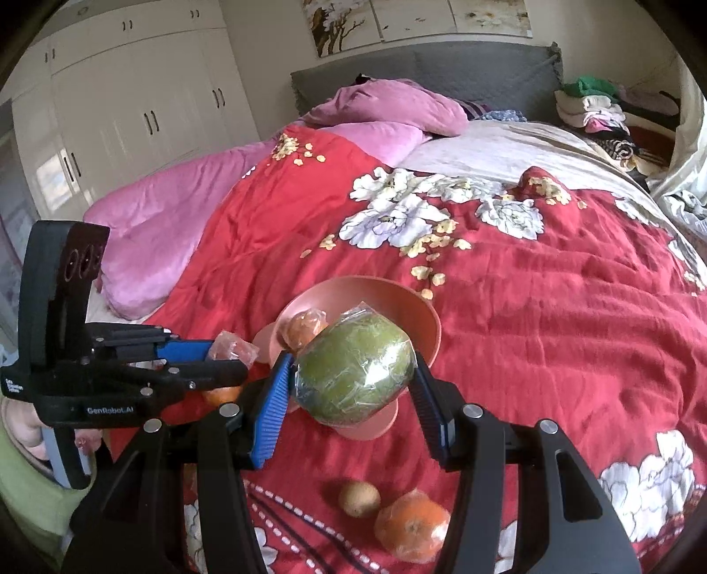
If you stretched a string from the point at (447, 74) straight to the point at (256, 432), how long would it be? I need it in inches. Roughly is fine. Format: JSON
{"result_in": 82}
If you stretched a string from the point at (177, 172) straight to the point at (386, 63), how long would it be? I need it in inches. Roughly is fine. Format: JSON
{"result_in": 72}
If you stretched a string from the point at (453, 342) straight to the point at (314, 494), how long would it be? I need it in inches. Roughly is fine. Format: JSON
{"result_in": 6}
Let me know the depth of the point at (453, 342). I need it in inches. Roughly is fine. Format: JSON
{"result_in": 8}
